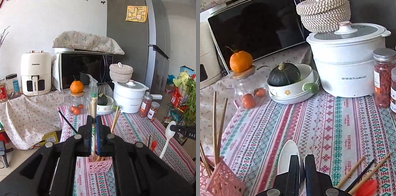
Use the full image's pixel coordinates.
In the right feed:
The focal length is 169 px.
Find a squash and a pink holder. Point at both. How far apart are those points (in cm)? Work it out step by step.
Squash: at (291, 80), depth ≈ 49.1 cm
Pink holder: at (214, 181), depth ≈ 24.3 cm
Gap in the image plane ≈ 24.6 cm
Depth gap = 49.1 - 24.3 = 24.8 cm
Distance = sqrt(gap in the image plane^2 + depth gap^2) = sqrt(24.6^2 + 24.8^2) = 34.9 cm
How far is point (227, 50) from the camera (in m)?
0.563
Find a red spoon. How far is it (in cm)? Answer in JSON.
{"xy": [366, 187], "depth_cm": 25.3}
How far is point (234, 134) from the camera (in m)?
0.480
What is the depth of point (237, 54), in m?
0.495
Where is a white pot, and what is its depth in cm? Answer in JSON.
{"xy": [346, 67], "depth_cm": 39.7}
